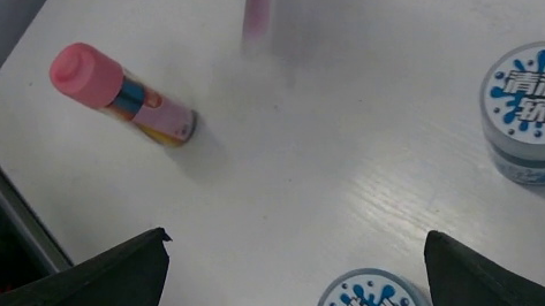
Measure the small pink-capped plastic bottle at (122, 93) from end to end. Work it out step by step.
Actual span ≈ 12.7 cm
Endpoints: (56, 59), (192, 130)
Apparent span = √((192 - 56)² + (130 - 59)²) = 153 px
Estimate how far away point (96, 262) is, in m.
0.11
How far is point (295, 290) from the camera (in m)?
0.34
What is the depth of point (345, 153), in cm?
35.6
